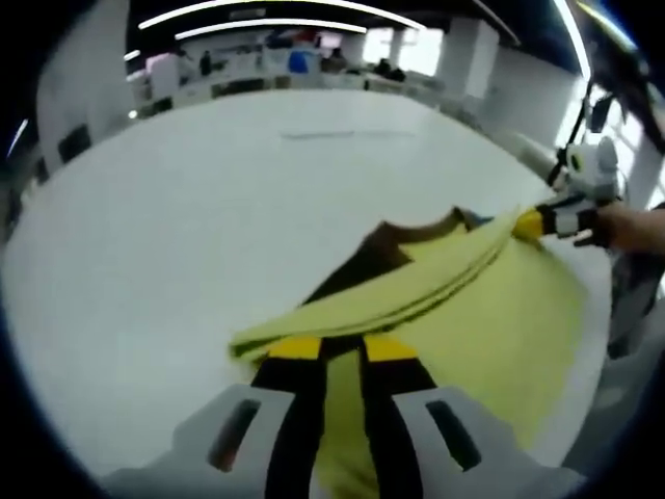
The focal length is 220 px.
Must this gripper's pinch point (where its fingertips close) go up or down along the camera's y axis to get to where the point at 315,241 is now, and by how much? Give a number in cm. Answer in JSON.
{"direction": "up", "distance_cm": 5.2}

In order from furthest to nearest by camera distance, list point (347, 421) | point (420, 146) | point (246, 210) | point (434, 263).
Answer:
point (420, 146) → point (246, 210) → point (434, 263) → point (347, 421)

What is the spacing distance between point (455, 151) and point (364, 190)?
0.323m

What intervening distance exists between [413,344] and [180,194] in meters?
0.278

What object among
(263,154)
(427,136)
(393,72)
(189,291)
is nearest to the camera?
(189,291)

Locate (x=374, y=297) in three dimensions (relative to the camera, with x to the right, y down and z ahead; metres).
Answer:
(0.021, 0.035, 0.138)

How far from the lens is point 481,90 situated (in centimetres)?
276.4

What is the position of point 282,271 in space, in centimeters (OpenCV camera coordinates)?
(-4.4, 2.1, 15.9)

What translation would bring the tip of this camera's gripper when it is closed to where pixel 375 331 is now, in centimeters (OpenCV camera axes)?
(2.3, 0.2, 0.1)

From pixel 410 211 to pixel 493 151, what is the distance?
1.801 feet

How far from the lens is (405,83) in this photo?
6.622 ft

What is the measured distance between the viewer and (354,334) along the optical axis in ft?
0.393

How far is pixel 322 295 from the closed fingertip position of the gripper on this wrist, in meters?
0.025

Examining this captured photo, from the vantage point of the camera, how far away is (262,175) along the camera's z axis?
24.8cm

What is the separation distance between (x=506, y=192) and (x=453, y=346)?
1.152 feet

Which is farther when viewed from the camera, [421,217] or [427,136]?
[427,136]

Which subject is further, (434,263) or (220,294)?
(434,263)

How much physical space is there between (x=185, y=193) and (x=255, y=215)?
0.357ft

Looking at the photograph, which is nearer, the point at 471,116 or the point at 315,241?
the point at 315,241

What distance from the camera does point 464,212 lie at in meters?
0.232

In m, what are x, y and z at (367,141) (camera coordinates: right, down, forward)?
(0.046, -0.178, 0.360)

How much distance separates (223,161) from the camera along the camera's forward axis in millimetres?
266

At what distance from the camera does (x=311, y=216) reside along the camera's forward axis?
0.672ft

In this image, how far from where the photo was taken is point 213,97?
4.971 ft

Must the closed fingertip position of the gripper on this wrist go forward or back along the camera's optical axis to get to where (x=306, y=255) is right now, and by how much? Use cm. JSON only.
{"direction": "forward", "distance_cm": 4.9}

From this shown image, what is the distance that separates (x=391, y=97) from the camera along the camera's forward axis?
0.846 m
